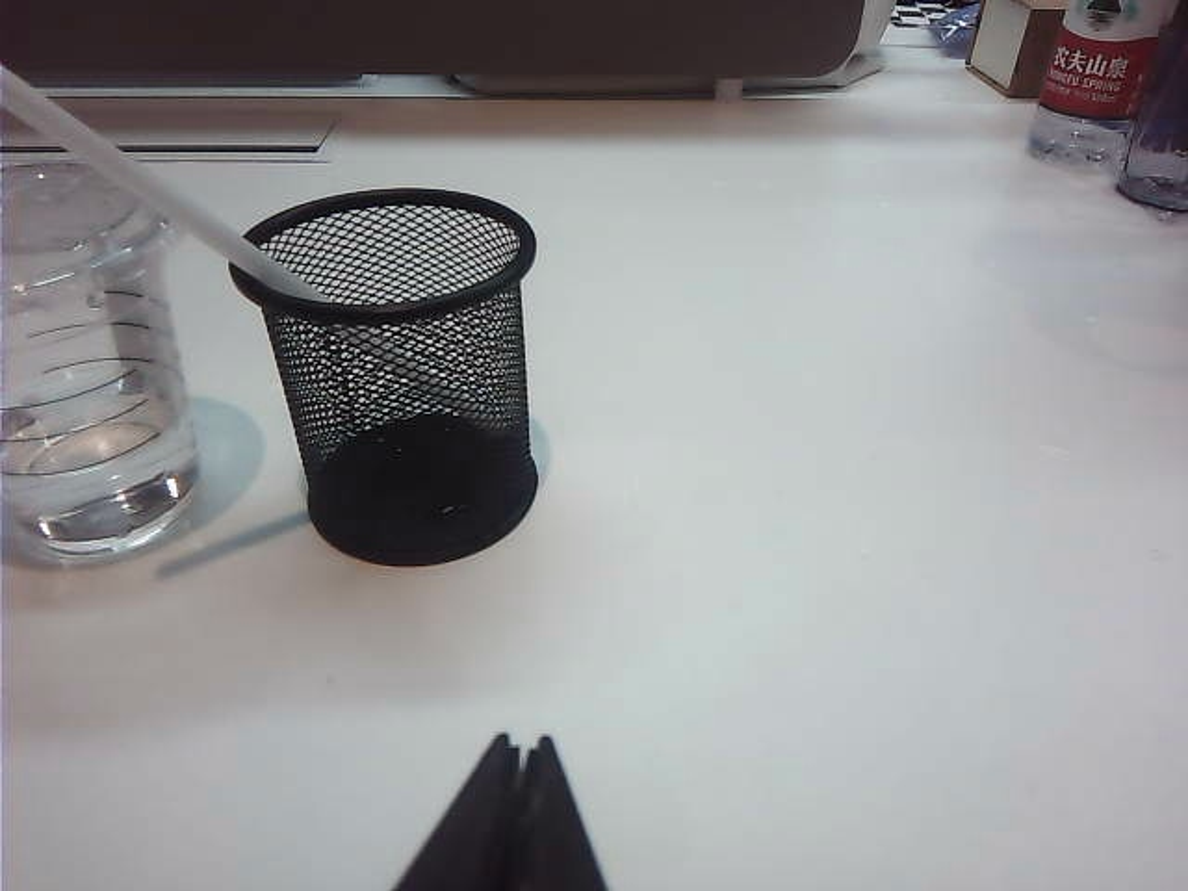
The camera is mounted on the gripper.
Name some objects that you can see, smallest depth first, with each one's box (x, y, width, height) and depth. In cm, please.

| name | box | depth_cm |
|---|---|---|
| black mesh pen holder | [230, 189, 306, 377] | 25.0 |
| clear measuring cup | [0, 163, 197, 396] | 26.3 |
| plastic water bottle | [1028, 0, 151, 169] | 56.5 |
| brown cardboard box | [967, 0, 100, 98] | 74.2 |

